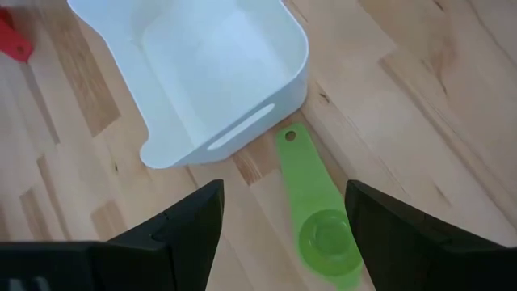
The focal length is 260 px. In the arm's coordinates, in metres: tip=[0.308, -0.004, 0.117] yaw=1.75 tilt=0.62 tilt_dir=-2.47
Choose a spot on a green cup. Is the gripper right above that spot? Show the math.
Green cup: pixel (319, 218)
Spot straight below the gripper: (316, 192)
Gap right in the picture ≈ 0.001 m
Gap up in the picture ≈ -0.022 m
Picture right, in the arm's axes = (cos(yaw), sin(yaw)) = (cos(1.75), sin(1.75)) = (-0.178, 0.984)
Picture up, in the arm's axes = (-sin(yaw), cos(yaw)) = (-0.984, -0.178)
Move = gap right × picture right + gap up × picture up = 0.001 × (-0.178, 0.984) + (-0.022) × (-0.984, -0.178) = (0.021, 0.005) m
Goal = tip + move = (0.308, -0.004) + (0.021, 0.005) = (0.329, 0.001) m
Length of the move = √(0.021² + 0.005²) = 0.022 m
Lined up (within 0.02 m)? 0.022 ≥ 0.02, so no
